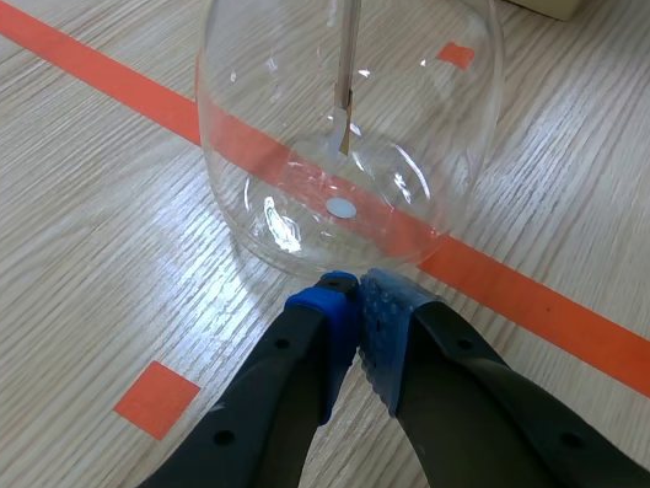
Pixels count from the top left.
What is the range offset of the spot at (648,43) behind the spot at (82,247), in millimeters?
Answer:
71 millimetres.
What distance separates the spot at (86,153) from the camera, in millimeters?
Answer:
212 millimetres.
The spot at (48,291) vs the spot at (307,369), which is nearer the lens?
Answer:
The spot at (307,369).
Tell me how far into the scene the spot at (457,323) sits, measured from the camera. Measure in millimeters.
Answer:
95 millimetres.
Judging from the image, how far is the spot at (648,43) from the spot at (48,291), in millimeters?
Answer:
305 millimetres.
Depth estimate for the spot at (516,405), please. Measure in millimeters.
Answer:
71 millimetres.
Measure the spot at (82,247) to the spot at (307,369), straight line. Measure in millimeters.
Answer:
133 millimetres.
